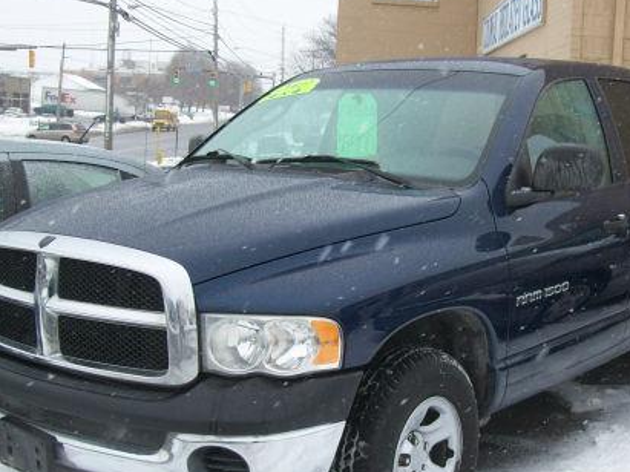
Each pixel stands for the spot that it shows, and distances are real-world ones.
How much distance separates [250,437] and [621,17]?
10.8 metres

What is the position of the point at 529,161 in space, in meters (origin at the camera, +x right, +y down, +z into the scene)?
(0.92, -0.32, 3.75)

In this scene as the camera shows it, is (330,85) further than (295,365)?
Yes

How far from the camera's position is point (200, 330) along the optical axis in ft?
8.85

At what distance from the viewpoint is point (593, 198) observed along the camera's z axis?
4.05 meters

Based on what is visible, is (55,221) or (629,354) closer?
(55,221)

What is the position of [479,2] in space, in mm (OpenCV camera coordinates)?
(4004, -5697, 21564)

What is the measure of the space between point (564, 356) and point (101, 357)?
2.06 meters

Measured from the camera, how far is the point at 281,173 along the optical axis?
12.5 feet

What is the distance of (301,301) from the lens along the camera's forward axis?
2.76m

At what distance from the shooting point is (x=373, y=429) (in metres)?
2.91

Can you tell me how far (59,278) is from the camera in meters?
2.99

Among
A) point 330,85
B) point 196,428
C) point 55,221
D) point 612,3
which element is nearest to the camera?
point 196,428

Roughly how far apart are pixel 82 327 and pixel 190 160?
5.47 ft

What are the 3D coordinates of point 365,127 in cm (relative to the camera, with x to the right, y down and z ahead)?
(23, -49, 402)

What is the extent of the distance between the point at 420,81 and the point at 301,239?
1.54 m

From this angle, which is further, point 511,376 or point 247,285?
point 511,376

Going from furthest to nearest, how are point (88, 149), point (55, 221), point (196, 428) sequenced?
point (88, 149), point (55, 221), point (196, 428)

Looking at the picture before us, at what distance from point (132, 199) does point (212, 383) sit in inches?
39.4

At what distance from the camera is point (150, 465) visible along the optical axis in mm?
2746

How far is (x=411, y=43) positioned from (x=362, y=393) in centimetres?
2025

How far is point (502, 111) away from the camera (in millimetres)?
3791

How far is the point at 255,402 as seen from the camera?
267 cm
